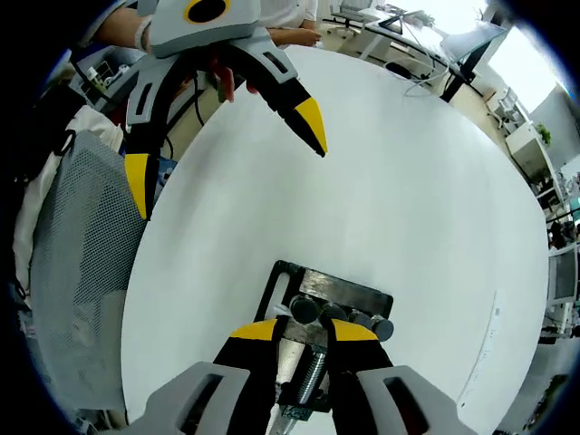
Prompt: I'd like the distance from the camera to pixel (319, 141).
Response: 143 millimetres.

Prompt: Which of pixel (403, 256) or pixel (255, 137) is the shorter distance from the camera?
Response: Pixel (403, 256).

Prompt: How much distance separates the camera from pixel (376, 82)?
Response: 298 millimetres.

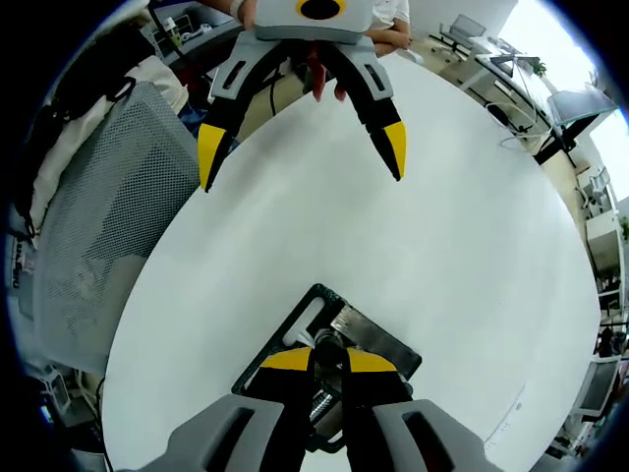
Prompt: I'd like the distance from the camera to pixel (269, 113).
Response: 1118 millimetres.

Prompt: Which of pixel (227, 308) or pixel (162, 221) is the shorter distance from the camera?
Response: Pixel (227, 308).

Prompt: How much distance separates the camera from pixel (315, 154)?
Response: 227 millimetres.

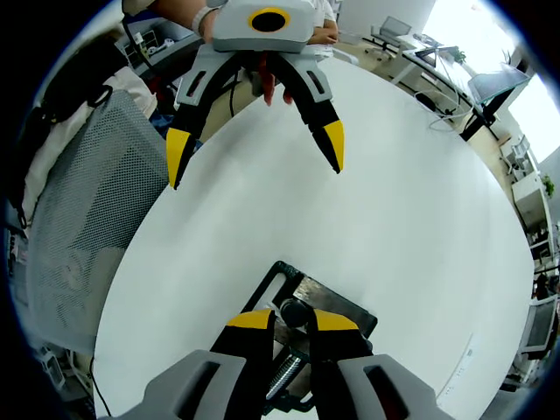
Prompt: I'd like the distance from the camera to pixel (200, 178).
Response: 222 millimetres.

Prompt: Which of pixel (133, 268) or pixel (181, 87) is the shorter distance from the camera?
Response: Pixel (181, 87).

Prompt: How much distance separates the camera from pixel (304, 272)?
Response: 193 millimetres.

